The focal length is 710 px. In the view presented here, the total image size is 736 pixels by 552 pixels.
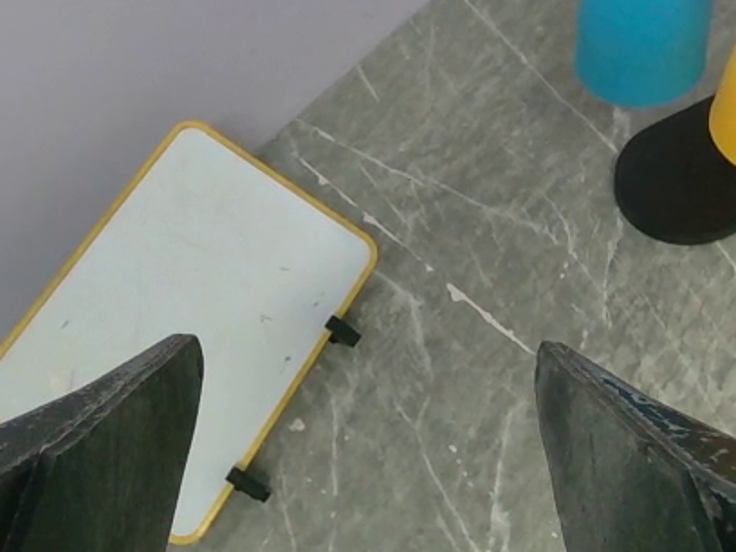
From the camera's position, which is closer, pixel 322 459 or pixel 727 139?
pixel 727 139

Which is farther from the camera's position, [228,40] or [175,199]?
[228,40]

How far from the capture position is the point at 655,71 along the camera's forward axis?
0.43 metres

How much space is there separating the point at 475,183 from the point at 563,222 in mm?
94

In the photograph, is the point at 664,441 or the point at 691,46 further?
the point at 691,46

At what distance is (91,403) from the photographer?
113 millimetres

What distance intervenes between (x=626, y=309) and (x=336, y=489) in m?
0.28

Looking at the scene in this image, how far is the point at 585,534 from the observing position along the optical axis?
12.1cm

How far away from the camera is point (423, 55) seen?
763 mm

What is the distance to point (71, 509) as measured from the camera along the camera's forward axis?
94 mm

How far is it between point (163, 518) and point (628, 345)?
0.49 m

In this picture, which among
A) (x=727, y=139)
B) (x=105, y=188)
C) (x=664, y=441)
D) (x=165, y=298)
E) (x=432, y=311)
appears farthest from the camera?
(x=105, y=188)

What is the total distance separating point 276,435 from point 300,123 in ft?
1.12

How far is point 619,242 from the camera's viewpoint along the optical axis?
0.60 metres

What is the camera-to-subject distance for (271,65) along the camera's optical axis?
0.71 metres

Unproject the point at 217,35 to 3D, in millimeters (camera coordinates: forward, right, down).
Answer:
(647, -139, -222)

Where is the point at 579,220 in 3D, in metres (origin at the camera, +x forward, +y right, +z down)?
(0.621, 0.187, -0.049)

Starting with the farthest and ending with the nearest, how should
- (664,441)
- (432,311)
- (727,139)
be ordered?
1. (432,311)
2. (727,139)
3. (664,441)

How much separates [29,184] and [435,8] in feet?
1.53

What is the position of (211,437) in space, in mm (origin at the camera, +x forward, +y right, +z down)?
(570, -125, 130)

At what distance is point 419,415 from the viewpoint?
581 millimetres

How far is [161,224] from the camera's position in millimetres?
593

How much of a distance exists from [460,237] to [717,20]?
0.34 metres
